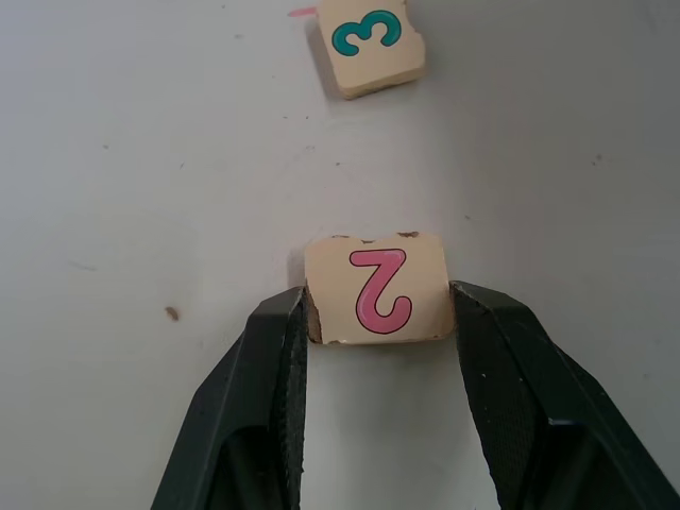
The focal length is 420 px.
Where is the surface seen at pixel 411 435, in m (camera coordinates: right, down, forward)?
(0.016, 0.040, 0.093)

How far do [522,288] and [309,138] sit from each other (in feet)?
0.23

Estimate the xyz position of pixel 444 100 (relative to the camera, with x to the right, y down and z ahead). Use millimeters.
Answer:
(30, -44, 119)

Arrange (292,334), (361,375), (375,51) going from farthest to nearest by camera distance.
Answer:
(375,51) → (361,375) → (292,334)

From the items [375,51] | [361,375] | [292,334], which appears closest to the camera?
[292,334]

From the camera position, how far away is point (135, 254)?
0.11 meters

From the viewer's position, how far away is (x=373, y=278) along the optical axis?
9.8 centimetres

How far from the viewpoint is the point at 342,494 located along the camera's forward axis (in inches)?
3.55

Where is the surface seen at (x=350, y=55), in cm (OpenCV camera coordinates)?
(0.3, -5.8, 12.2)

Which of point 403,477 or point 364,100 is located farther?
point 364,100

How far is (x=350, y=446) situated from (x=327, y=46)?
0.362 ft

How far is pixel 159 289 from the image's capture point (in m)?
0.11

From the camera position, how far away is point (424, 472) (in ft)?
0.30

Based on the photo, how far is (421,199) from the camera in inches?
4.36

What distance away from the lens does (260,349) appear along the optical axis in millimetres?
69

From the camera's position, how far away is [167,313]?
0.351ft

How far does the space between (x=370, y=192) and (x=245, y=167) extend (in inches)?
1.42

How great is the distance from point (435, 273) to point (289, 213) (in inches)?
1.64

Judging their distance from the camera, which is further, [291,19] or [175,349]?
[291,19]

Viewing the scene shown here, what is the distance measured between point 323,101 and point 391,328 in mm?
70

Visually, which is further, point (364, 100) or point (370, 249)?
point (364, 100)

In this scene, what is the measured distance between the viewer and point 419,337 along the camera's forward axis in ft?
0.31
